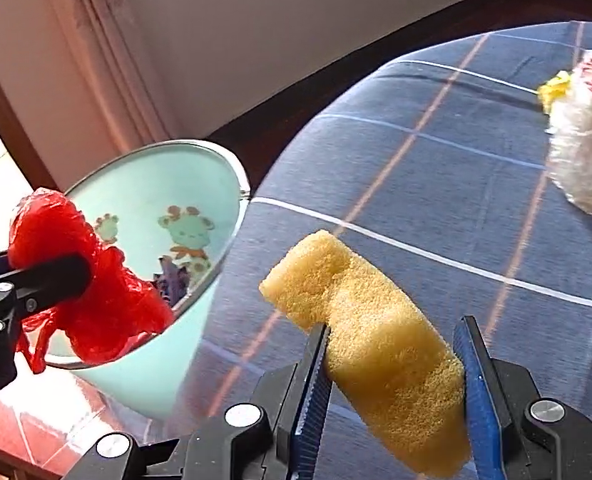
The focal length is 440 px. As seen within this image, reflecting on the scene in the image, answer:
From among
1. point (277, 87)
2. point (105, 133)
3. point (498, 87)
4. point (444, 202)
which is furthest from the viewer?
point (277, 87)

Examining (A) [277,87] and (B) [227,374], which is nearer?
(B) [227,374]

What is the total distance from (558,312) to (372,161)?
145mm

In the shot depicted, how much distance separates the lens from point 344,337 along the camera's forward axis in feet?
0.367

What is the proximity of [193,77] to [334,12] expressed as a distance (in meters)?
0.585

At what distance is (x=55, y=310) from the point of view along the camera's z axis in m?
0.177

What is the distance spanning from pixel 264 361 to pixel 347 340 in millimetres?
89

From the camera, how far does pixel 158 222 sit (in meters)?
0.434

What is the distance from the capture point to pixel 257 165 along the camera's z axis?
4.528 feet

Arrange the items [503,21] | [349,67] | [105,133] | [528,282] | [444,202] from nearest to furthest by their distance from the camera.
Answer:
[528,282] < [444,202] < [105,133] < [349,67] < [503,21]

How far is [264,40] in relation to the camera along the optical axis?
133.4cm

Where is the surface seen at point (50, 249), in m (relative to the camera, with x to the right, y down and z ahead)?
(-0.104, 0.005, 0.165)

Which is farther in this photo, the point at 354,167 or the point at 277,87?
the point at 277,87

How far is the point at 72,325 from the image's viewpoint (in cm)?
17.9

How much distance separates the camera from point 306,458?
7.8cm

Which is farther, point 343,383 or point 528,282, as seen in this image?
point 528,282

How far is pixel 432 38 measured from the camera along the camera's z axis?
1779mm

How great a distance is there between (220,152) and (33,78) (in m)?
0.920

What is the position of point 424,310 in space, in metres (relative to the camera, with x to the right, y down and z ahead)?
(0.057, 0.033, 0.193)

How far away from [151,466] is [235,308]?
0.142 meters

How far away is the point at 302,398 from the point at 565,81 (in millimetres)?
259

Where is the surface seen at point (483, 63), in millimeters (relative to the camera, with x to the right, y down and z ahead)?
(152, -148, 321)

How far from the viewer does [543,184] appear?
8.96 inches
